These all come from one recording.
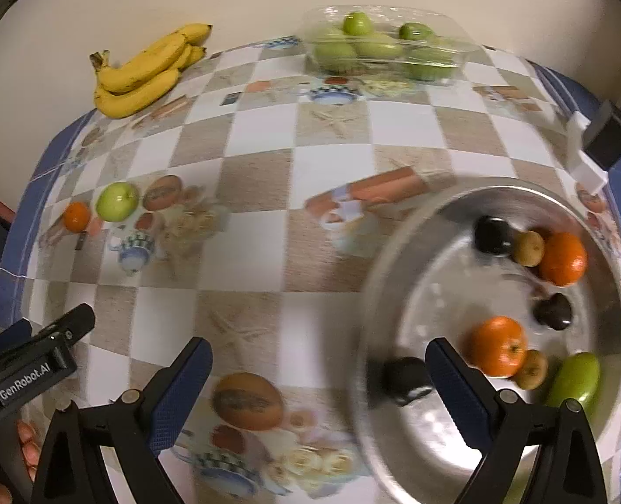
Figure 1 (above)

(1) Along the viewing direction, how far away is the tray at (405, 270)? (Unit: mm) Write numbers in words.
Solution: One hundred fifty-two millimetres
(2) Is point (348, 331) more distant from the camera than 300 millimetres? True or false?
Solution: False
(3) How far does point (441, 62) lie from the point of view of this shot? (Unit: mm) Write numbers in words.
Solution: Two hundred one millimetres
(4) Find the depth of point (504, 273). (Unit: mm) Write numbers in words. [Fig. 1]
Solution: One hundred fifty-seven millimetres
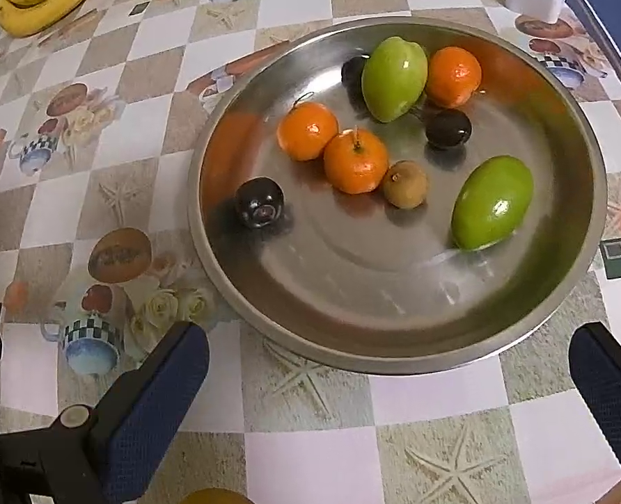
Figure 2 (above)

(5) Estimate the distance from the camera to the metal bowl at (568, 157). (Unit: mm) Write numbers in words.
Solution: Two hundred fourteen millimetres
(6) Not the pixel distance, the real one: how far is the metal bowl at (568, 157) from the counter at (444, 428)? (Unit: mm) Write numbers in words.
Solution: One hundred seventy millimetres
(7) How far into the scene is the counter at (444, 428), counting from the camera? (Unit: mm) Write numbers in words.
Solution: One hundred ninety millimetres
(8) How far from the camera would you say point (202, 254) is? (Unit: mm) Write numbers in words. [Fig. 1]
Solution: Two hundred millimetres
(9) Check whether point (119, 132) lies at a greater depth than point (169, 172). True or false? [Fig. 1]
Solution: True
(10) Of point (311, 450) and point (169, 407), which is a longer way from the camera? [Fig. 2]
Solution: Point (311, 450)
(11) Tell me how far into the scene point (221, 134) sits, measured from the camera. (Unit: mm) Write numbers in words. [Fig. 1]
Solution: Two hundred forty-five millimetres
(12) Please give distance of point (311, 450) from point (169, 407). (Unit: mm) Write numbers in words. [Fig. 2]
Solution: One hundred twenty-eight millimetres
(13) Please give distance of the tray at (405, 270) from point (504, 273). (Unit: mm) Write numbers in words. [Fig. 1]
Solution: Eighty-four millimetres
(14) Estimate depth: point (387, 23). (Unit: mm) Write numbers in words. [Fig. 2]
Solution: Two hundred sixty-six millimetres
